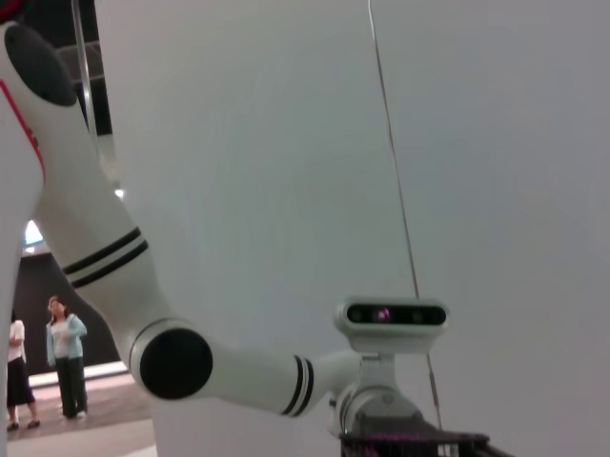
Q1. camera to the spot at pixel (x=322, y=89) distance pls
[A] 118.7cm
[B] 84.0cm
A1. B

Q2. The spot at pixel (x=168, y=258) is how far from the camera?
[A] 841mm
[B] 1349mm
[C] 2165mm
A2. A

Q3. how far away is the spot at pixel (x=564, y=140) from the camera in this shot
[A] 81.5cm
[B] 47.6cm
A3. A

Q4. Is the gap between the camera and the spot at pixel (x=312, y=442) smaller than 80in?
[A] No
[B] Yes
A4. B

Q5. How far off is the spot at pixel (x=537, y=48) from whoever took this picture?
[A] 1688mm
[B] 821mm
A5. B

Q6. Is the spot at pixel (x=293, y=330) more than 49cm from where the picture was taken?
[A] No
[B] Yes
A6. B

